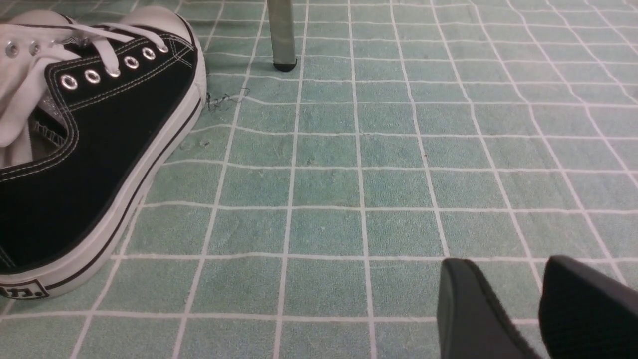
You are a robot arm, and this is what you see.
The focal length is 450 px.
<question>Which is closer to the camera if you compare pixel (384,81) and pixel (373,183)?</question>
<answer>pixel (373,183)</answer>
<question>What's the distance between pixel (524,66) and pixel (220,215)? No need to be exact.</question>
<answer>13 inches</answer>
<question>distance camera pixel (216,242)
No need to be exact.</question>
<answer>11 inches</answer>
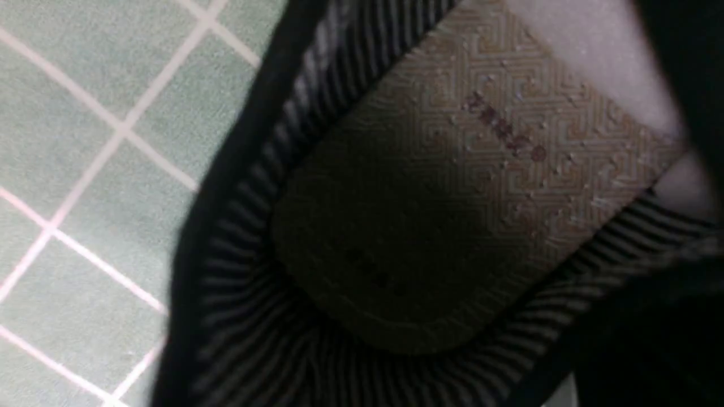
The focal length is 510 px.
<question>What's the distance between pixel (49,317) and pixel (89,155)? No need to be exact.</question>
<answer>2 inches</answer>
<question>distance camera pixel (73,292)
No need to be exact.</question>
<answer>6 inches</answer>
